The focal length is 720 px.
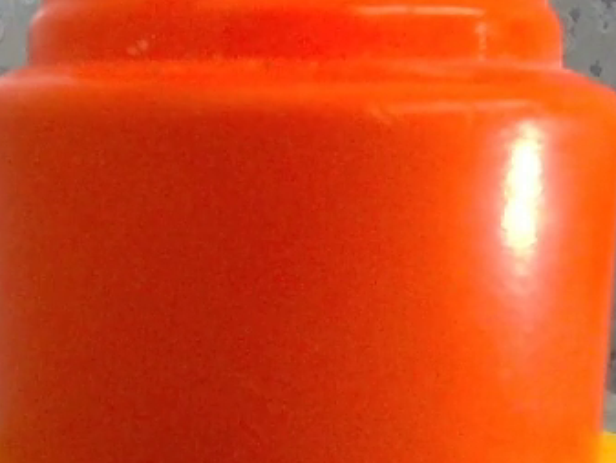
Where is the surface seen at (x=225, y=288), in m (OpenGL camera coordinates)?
(-0.005, -0.004, -0.048)

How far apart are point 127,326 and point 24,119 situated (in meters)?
0.02

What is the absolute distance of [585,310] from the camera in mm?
56

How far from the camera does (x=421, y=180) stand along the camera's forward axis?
4.7 cm

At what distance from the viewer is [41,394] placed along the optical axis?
0.05 m

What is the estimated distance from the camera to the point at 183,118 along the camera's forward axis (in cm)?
4.6

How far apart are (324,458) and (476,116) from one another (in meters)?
0.03

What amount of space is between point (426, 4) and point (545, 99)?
0.035 feet

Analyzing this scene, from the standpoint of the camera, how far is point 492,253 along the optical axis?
5.0 centimetres

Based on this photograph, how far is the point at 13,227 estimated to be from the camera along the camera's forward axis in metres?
0.05

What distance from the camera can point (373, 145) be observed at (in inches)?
1.81

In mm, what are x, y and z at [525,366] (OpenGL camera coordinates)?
(15, -10, -53)

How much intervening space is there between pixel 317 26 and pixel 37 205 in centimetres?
2.3

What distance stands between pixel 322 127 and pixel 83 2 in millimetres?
22

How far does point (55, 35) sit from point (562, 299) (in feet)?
0.14

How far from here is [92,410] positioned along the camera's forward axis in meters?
0.05

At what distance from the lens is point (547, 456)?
5.5 centimetres

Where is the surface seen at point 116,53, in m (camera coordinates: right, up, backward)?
(-0.014, 0.013, -0.052)
